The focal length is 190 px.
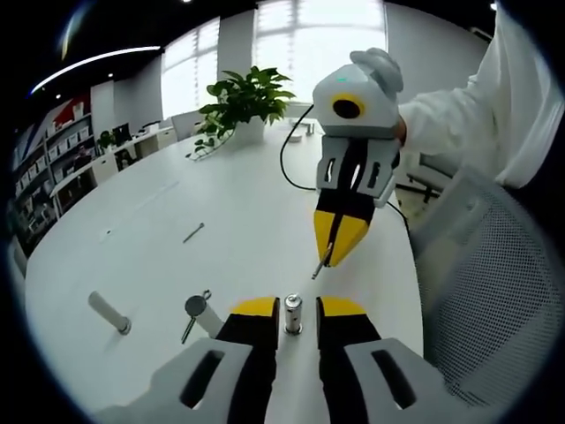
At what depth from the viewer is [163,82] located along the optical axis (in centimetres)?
237.5

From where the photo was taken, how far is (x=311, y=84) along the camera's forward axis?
1.91m

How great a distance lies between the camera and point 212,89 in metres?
0.61

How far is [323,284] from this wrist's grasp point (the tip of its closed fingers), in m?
0.10

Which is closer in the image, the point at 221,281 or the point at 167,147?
the point at 221,281

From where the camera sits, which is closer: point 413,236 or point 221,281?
point 221,281

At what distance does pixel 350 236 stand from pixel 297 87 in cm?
245.7

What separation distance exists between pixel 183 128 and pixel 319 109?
1605 mm

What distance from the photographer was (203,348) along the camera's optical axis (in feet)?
0.17

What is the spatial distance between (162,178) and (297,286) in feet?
1.79

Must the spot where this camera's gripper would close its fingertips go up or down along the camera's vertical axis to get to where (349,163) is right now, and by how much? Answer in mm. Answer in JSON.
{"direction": "up", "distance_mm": 110}

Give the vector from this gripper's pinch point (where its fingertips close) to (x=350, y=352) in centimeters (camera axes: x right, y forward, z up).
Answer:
(1.8, -6.1, 0.6)

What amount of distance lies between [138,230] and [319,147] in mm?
677

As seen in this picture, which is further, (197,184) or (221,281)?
(197,184)

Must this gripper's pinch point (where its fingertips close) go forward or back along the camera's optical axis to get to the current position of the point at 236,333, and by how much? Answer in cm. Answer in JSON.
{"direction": "back", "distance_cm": 4.9}

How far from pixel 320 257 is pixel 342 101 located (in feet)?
0.43

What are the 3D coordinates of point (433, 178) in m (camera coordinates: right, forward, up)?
(1.249, 1.328, 0.332)

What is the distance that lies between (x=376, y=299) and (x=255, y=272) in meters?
0.15

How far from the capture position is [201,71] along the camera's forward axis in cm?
214.0

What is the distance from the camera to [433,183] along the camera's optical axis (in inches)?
49.56

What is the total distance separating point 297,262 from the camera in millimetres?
240

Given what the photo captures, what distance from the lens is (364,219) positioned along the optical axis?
147 mm

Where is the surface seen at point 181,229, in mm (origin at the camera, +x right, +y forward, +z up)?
(-200, 288, -24)

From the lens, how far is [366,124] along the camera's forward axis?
0.451 ft

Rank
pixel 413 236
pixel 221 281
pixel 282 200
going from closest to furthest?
pixel 221 281 < pixel 413 236 < pixel 282 200

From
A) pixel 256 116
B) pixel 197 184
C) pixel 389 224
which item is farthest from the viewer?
pixel 256 116

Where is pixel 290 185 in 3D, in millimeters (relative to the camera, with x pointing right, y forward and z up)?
(-10, 422, 67)
